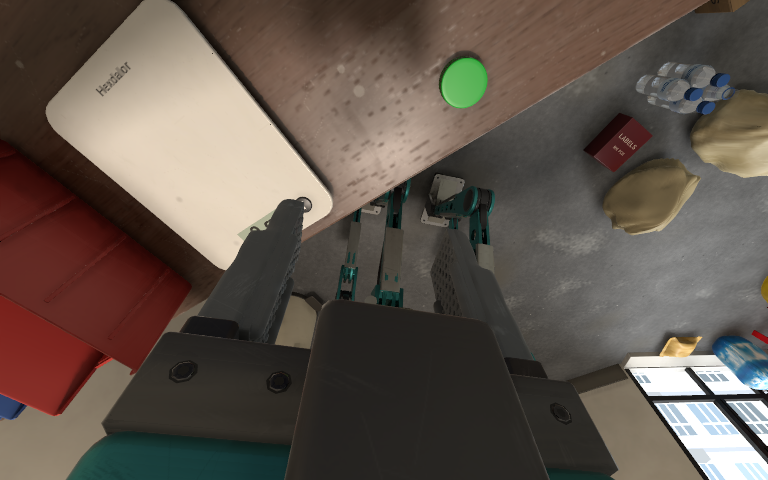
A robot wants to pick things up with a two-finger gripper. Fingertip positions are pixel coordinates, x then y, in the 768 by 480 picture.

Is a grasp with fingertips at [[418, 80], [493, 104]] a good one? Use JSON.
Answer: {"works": true}

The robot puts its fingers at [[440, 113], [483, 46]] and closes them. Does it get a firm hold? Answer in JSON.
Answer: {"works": true}

